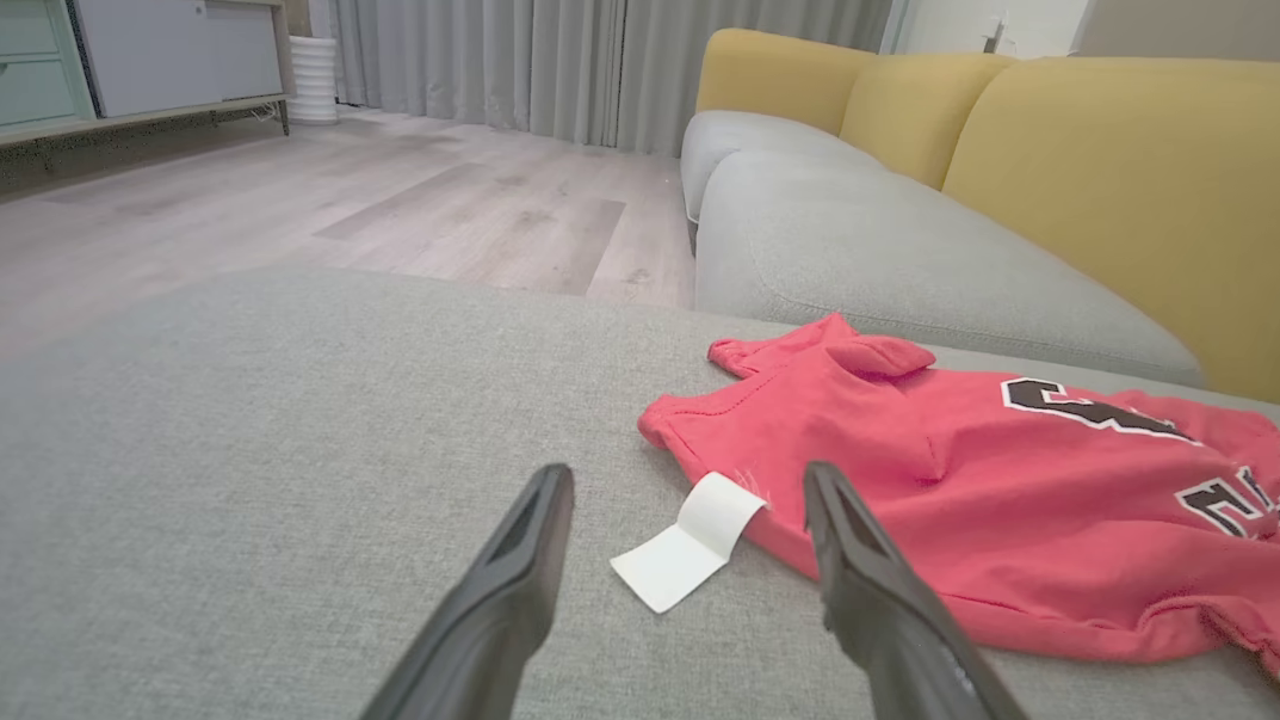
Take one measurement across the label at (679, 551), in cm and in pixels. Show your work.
Actual size ~ 5.4 cm
Edge pixels: (633, 593), (747, 491)
Size in the image = sqrt((747 - 633)**2 + (593 - 491)**2) = 153 px
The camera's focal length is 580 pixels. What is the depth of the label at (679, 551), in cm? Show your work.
Depth = focal length * actual size / size in the image = 580 * 5.4 / 153 = 20.5 cm
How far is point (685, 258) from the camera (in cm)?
176.1
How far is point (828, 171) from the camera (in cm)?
115.3
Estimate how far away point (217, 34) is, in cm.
185.2
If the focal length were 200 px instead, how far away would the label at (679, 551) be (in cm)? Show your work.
Depth = focal length * actual size / size in the image = 200 * 5.4 / 153 = 7.1 cm
